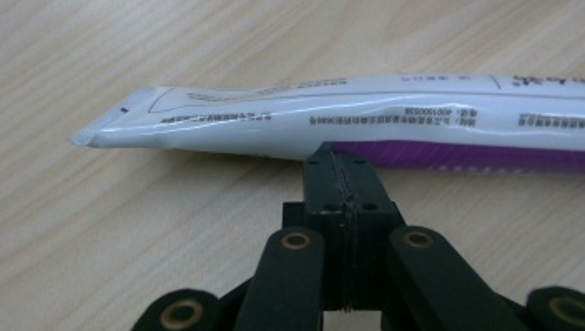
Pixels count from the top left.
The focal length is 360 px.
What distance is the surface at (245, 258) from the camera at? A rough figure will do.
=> about 12 centimeters
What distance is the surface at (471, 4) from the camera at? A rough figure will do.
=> about 14 centimeters
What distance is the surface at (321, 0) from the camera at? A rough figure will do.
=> about 15 centimeters
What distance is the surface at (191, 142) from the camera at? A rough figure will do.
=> about 12 centimeters
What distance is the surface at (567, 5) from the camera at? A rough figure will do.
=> about 14 centimeters
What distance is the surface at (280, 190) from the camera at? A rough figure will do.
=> about 13 centimeters
